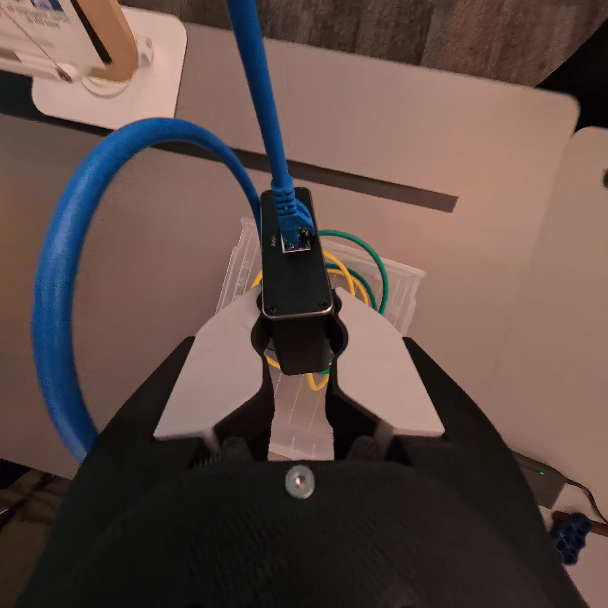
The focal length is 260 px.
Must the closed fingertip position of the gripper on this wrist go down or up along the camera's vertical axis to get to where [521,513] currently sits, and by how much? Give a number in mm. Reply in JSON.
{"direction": "down", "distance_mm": 47}

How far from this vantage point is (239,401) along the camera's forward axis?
70 millimetres

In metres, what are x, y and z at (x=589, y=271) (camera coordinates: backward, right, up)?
(-0.383, 0.428, 0.049)

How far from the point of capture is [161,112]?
1.244 ft

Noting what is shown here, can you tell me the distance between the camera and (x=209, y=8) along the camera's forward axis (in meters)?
1.025

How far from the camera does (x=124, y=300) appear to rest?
1.353 ft

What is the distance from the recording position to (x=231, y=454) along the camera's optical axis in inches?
2.27

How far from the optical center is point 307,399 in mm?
403

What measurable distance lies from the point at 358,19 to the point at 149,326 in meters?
1.370

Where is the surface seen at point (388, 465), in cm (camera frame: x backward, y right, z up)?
(-5.3, 1.7, -3.3)

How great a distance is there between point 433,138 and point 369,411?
0.424m

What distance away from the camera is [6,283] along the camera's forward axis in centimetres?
42.4

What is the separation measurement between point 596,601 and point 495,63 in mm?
1531

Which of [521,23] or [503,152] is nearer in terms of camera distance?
[503,152]

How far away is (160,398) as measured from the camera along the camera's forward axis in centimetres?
7.1

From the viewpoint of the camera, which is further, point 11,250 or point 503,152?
point 11,250

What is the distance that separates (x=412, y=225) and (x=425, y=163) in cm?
8.6

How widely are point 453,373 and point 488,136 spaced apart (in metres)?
0.339

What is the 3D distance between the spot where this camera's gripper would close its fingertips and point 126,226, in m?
0.395

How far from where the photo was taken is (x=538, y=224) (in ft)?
1.174

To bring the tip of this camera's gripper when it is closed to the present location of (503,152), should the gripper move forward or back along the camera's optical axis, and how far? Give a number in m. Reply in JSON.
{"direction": "forward", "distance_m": 0.208}

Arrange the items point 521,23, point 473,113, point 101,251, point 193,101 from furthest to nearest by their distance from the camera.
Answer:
point 521,23 > point 101,251 > point 193,101 > point 473,113

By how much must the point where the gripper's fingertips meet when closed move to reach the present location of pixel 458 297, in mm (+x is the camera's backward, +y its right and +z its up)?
(-228, 227, 3)

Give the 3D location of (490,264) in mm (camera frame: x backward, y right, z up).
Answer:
(-366, 269, 57)

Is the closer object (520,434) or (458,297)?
(458,297)

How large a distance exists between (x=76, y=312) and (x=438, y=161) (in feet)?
1.989

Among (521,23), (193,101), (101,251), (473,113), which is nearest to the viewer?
(473,113)
